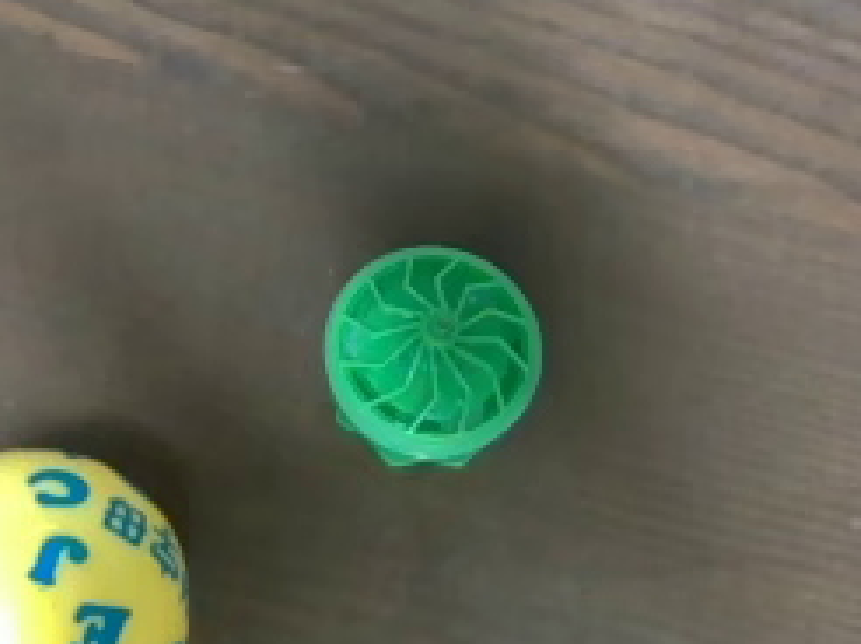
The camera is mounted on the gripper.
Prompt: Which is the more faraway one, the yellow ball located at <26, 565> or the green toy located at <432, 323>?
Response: The green toy.

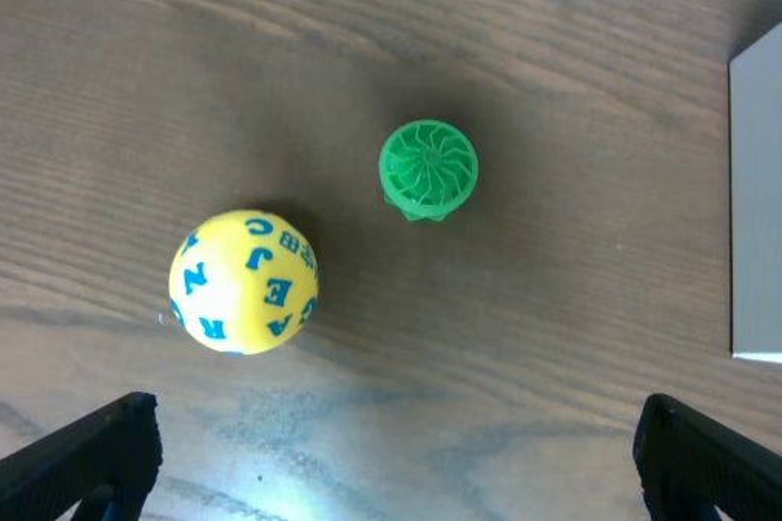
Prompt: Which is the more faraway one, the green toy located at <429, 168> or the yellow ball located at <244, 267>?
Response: The green toy.

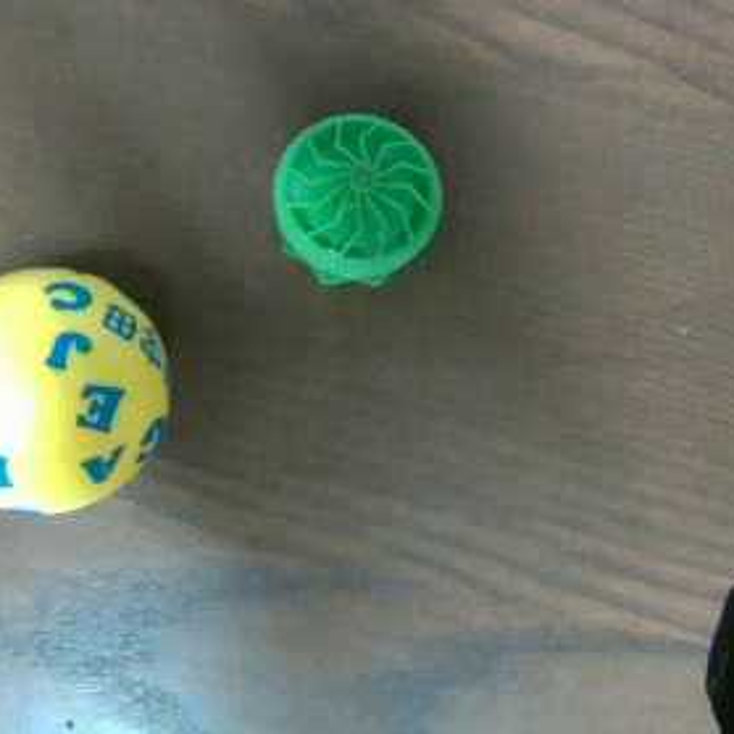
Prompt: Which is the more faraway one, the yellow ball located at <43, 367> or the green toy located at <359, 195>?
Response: The green toy.

